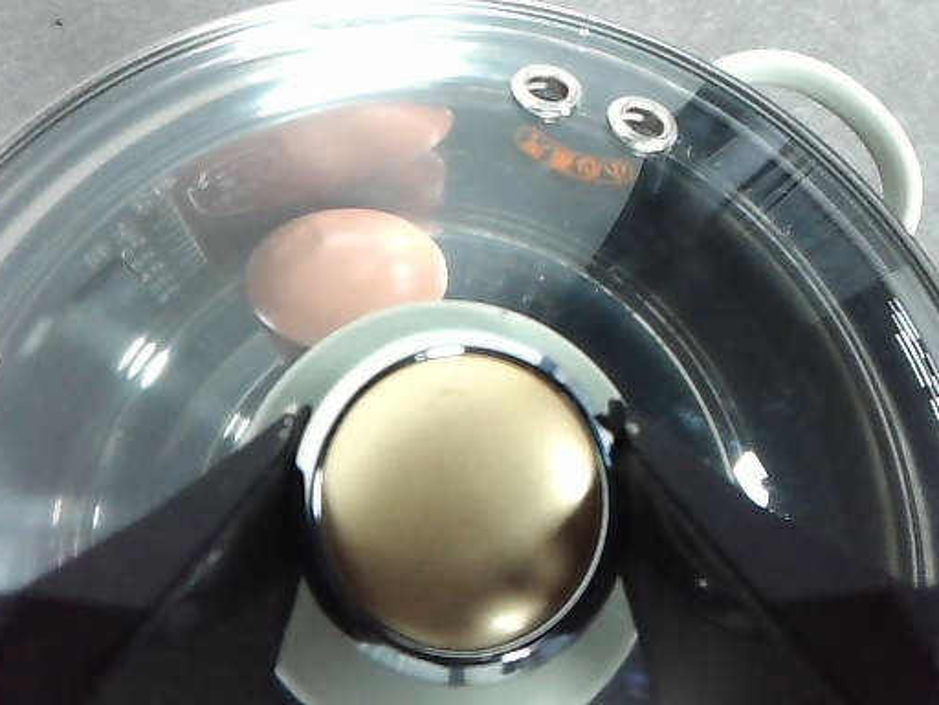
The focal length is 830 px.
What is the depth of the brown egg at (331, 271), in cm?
21.8
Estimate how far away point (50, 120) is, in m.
0.19
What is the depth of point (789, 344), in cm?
20.6
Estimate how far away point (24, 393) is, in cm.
19.0
